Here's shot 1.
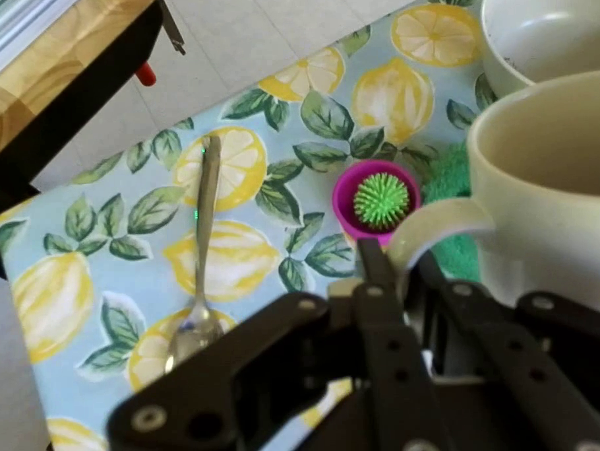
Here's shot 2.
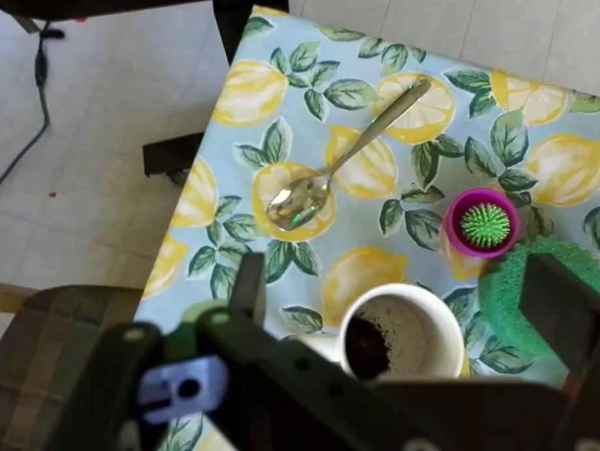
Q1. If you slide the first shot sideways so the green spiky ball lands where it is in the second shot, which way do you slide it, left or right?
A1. right

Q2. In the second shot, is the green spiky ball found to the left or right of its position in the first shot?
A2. right

